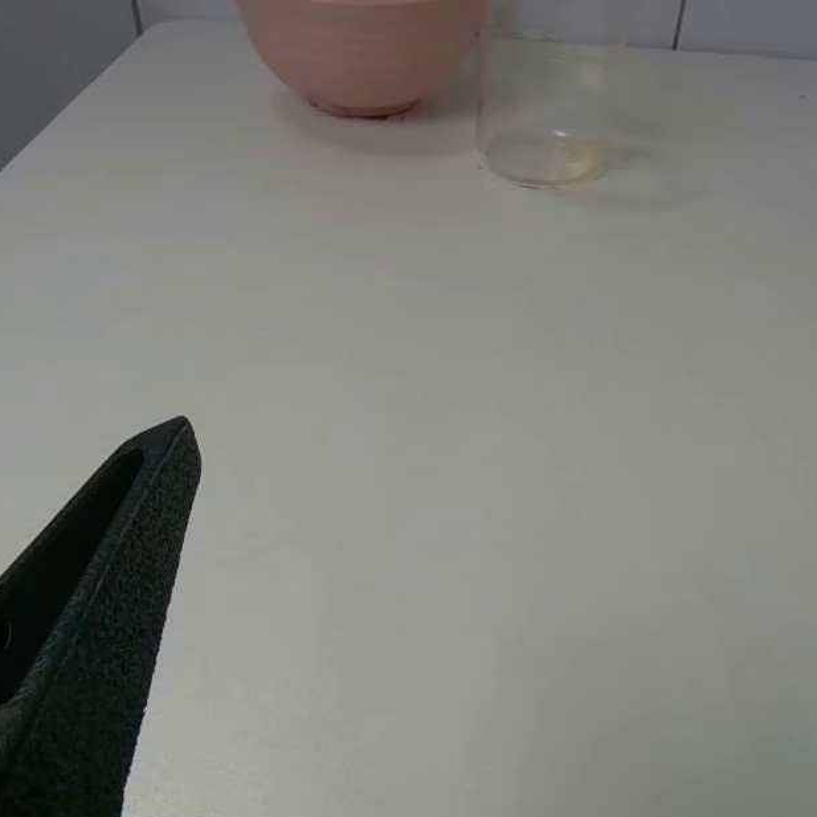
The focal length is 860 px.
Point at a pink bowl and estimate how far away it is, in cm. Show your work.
Position in the image: (366, 54)
Edge pixels: (261, 58), (462, 58)
Size in pixels = 462 - 261 = 201 px
True size: about 11.4 cm
Depth = focal length * true size / size in pixels = 860 * 11.4 / 201 = 48.8 cm
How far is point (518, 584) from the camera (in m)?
0.27
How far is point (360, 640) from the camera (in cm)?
25.0
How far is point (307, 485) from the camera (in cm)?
29.5
